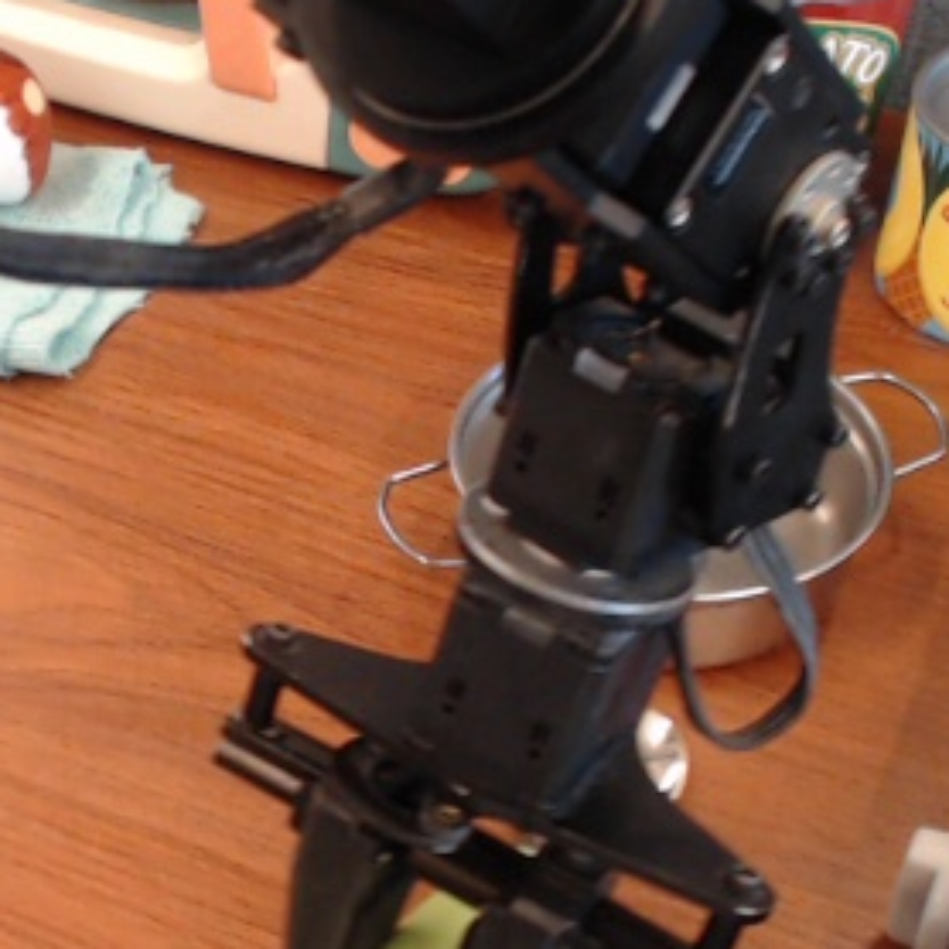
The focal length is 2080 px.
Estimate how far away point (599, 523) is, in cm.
31.9
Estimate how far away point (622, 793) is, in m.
0.359
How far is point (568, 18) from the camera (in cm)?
22.1
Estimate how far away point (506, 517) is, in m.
0.331
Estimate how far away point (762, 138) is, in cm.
26.9
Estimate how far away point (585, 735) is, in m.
0.340
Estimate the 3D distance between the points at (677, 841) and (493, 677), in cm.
4.3
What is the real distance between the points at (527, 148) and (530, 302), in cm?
8.0
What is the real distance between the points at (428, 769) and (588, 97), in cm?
15.2
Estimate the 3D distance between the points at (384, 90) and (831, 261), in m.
0.091
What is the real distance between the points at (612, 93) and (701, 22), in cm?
3.7
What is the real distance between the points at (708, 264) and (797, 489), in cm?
6.6
